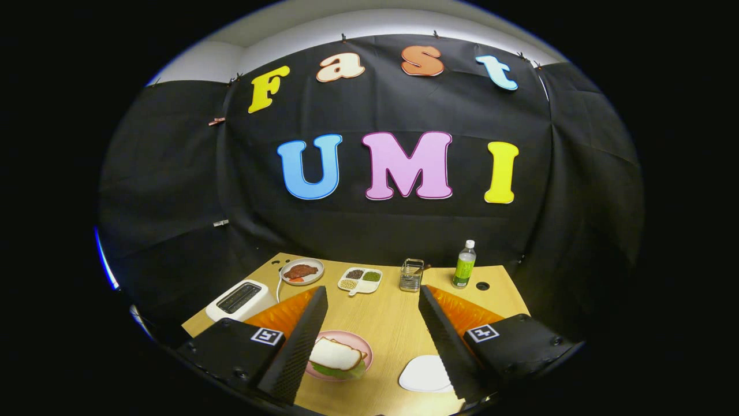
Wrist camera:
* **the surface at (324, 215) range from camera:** 84.3 centimeters
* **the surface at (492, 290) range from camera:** 54.2 centimeters
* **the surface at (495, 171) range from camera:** 64.7 centimeters
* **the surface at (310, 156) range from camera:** 75.8 centimeters
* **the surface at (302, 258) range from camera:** 90.8 centimeters
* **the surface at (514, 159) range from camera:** 60.5 centimeters
